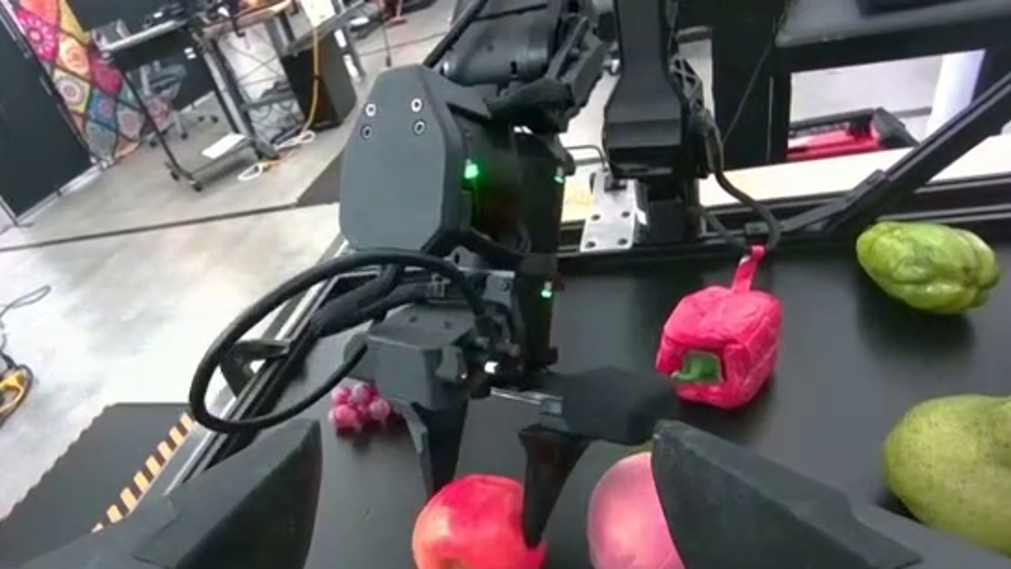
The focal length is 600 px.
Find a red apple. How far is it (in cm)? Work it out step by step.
Pixel: (476, 560)
Edge pixels: (416, 567), (520, 526)
Apparent span = √((520 − 416)² + (567 − 526)²) = 112 px
Actual span ≈ 6.6 cm
Distance = focal length × actual span ÷ apparent span = 600 × 6.6 ÷ 112 = 35.4 cm
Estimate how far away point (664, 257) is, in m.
0.562
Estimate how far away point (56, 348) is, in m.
2.766
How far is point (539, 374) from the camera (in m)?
0.313
